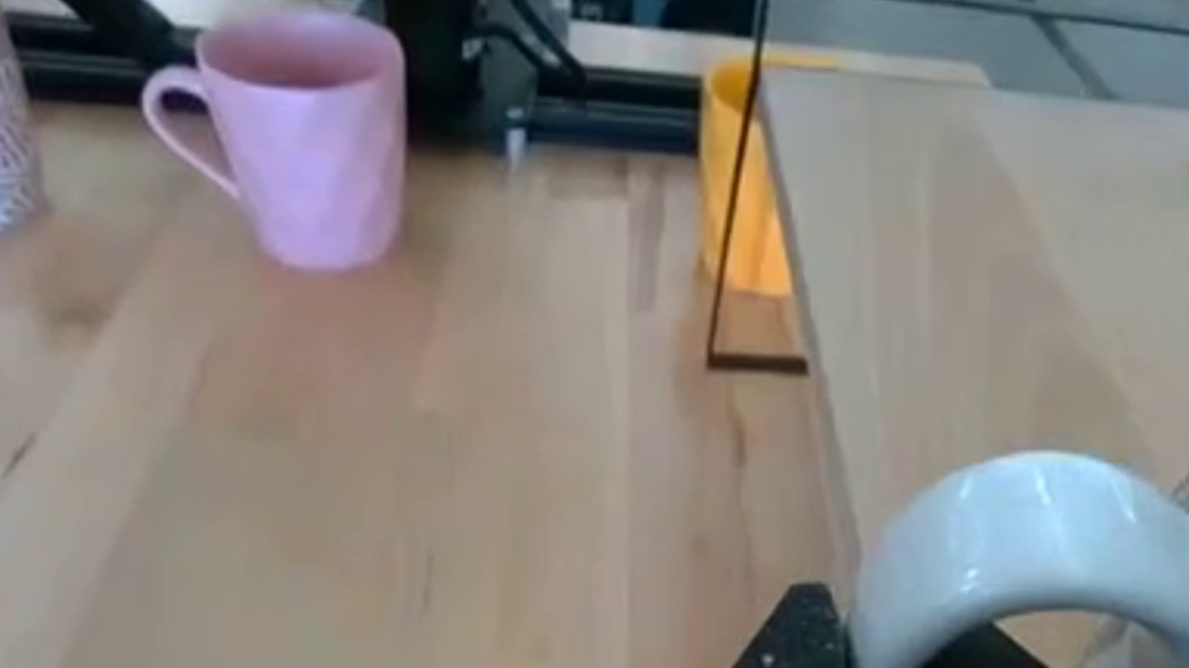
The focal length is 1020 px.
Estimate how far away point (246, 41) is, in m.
0.467
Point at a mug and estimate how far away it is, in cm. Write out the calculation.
Location: (305, 184)
Edges: (274, 17), (274, 256)
Apparent span = 256 - 17 = 239 px
Real span ~ 11.1 cm
Depth = focal length * real span / apparent span = 1020 * 11.1 / 239 = 47.4 cm
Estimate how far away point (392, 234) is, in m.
0.515
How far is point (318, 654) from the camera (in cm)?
34.8
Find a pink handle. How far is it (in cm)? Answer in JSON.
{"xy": [181, 82], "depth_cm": 45.7}
